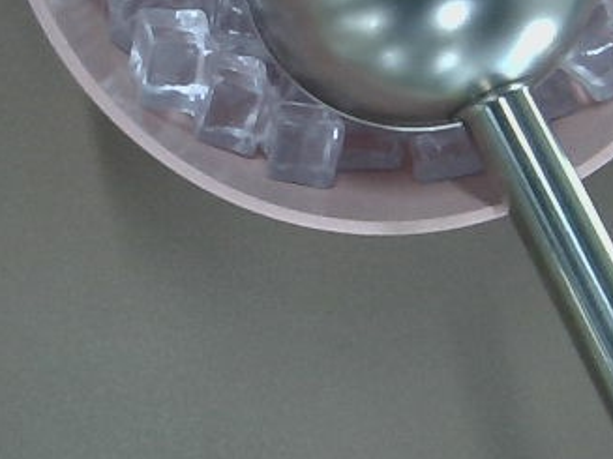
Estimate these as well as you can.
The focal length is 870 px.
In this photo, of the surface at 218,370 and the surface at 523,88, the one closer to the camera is the surface at 523,88.
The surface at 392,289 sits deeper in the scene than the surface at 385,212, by 98 mm.
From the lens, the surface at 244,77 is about 250 mm away.
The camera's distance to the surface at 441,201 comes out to 244 mm.
